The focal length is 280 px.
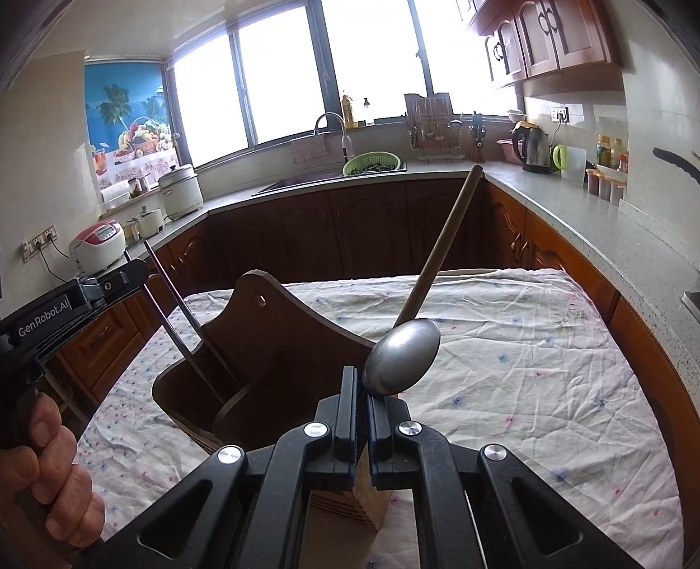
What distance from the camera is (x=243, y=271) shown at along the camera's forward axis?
1554mm

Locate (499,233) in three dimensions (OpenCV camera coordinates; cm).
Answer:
(58.3, -20.7, 97.3)

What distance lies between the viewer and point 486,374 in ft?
0.874

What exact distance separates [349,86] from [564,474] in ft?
6.925

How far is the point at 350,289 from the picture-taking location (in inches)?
17.93

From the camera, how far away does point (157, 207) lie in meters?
1.546

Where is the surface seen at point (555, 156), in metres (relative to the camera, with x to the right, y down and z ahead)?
(0.799, -0.523, 0.788)

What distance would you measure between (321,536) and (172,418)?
0.484 feet

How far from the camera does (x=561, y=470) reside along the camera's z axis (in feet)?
0.484

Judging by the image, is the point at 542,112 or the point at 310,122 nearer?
the point at 542,112

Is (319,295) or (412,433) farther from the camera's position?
(319,295)

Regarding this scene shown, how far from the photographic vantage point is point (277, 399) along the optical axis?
0.483ft

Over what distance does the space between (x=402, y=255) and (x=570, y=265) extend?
90.9cm

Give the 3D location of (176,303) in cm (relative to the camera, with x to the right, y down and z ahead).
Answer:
(-83.9, 7.6, 115.2)

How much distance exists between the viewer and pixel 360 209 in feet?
4.145

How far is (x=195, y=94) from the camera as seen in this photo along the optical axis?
5.495 feet

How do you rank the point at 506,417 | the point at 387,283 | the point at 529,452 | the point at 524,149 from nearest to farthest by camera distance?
1. the point at 529,452
2. the point at 506,417
3. the point at 387,283
4. the point at 524,149

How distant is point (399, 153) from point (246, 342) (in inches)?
65.70

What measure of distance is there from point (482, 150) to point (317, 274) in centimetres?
119.1

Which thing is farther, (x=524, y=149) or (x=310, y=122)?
(x=310, y=122)

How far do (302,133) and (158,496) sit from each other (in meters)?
2.074

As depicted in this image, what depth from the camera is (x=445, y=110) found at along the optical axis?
1292 millimetres

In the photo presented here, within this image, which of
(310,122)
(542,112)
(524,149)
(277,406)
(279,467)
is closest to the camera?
(279,467)
